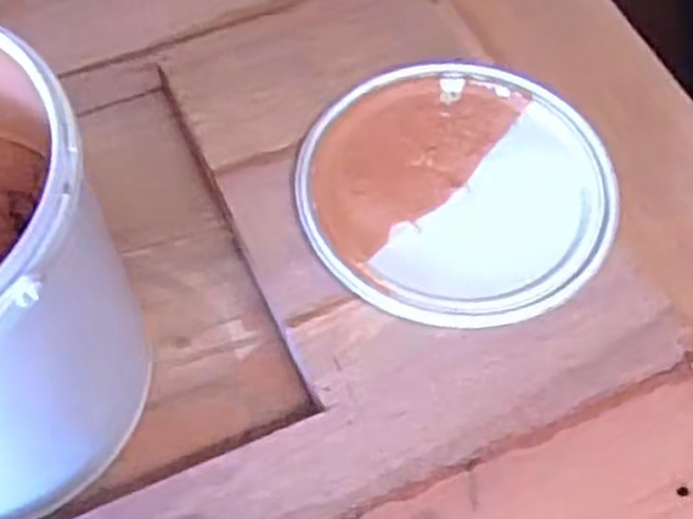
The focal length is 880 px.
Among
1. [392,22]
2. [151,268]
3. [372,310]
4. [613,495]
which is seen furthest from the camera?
[392,22]

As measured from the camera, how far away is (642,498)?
16.47 inches

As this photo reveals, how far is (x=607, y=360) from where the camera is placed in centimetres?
45.7

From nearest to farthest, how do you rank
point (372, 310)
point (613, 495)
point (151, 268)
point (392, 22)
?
point (613, 495)
point (372, 310)
point (151, 268)
point (392, 22)

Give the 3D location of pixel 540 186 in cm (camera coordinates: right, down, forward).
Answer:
(11.1, -4.2, 50.2)

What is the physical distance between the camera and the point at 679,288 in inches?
19.86

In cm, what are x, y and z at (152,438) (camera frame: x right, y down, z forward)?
(-10.3, 9.5, 46.4)

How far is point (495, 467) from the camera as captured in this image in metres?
0.425

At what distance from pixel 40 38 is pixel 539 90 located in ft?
1.046

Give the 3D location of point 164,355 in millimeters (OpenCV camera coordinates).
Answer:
(-102, 54, 490)

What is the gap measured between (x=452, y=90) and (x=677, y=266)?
169 mm

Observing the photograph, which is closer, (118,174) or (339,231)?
(339,231)

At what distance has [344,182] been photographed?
50.5 centimetres

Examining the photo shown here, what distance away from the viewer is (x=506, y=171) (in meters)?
0.509

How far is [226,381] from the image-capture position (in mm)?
482

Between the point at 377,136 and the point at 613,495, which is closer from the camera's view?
the point at 613,495

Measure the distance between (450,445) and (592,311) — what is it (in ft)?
0.356

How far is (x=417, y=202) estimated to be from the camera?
19.69 inches

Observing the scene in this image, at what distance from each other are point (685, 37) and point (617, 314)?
25.68 inches

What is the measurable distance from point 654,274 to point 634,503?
0.482 feet

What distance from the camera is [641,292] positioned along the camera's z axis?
1.566ft

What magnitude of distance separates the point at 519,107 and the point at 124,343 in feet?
0.889

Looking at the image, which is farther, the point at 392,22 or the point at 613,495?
the point at 392,22
